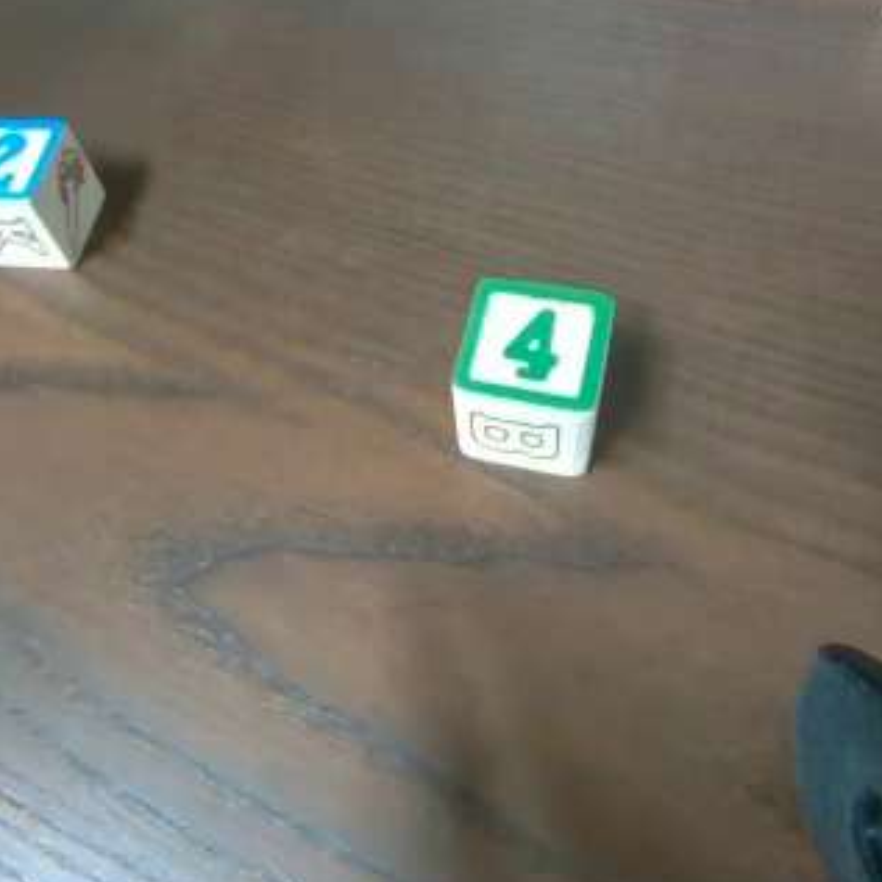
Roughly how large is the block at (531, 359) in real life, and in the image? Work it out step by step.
Real size ≈ 4.2 cm
Endpoints: (512, 467), (546, 283)
Size in the image = √((546 − 512)² + (467 − 283)²) = 187 px
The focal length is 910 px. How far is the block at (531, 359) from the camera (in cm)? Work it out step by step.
Depth = focal length × real size ÷ size in the image = 910 × 4.2 ÷ 187 = 20.4 cm
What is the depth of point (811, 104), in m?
0.247
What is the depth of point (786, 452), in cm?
19.9
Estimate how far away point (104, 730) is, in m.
0.192
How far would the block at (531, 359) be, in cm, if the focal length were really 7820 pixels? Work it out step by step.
Depth = focal length × real size ÷ size in the image = 7820 × 4.2 ÷ 187 = 175.6 cm
